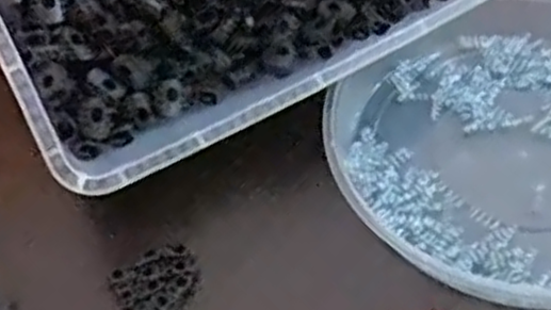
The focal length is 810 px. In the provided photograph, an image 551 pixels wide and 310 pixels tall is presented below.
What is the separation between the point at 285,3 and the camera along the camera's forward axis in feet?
1.535

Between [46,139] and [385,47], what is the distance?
0.196m

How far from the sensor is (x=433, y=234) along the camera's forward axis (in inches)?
17.48

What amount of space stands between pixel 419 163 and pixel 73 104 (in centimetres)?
20.0

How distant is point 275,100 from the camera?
0.444 m

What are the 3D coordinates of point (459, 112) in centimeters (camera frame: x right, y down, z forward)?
(11.7, -2.7, 50.4)

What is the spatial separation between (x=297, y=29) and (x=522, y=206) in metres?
0.165

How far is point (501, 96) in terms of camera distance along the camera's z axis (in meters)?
0.510

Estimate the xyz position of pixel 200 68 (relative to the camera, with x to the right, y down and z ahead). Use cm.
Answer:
(-4.2, -4.9, 45.5)

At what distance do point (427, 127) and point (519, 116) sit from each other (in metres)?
0.059

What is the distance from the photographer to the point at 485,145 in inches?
19.22

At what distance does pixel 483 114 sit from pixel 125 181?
0.227 m

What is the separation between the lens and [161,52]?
1.472 ft

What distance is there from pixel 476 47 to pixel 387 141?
0.108m

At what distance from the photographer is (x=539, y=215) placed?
45.4 cm

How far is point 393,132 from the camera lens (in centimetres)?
49.3

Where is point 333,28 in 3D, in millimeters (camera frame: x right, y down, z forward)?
(34, -74, 466)

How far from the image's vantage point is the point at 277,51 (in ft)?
1.520

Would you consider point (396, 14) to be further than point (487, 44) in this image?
No

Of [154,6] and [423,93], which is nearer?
[154,6]

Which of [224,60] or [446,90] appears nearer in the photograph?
[224,60]
